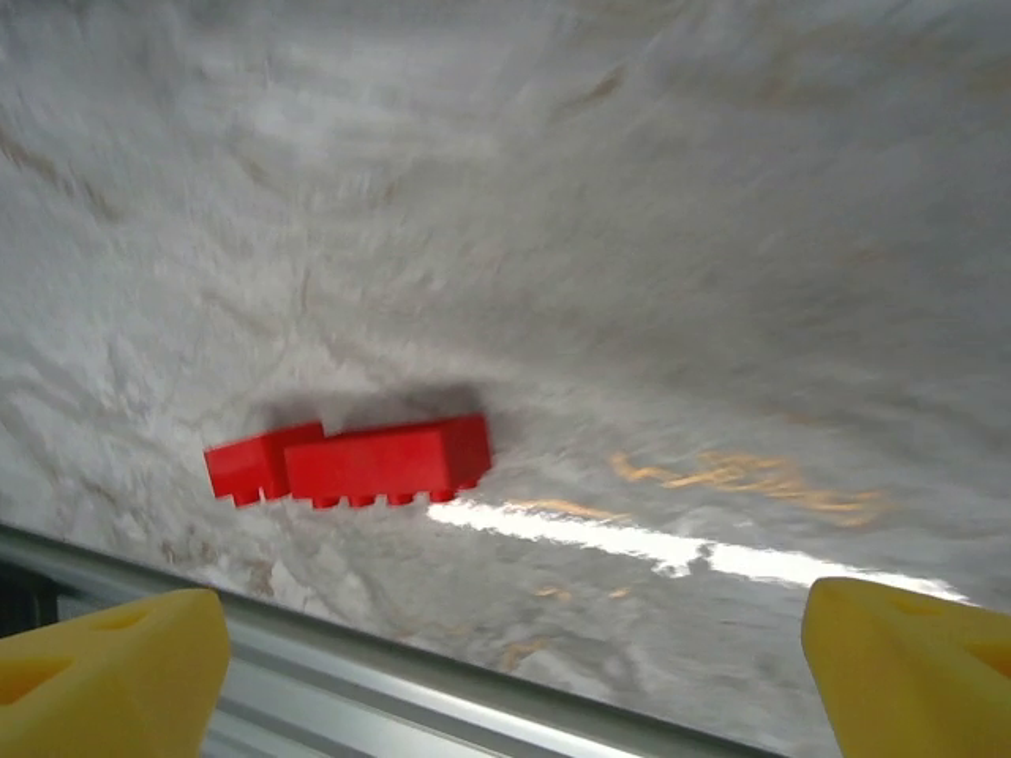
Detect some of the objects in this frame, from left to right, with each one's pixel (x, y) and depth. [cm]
1. red toy brick: [247, 469], 22.0 cm
2. silver metal rail: [297, 686], 26.7 cm
3. red toy brick: [443, 458], 18.6 cm

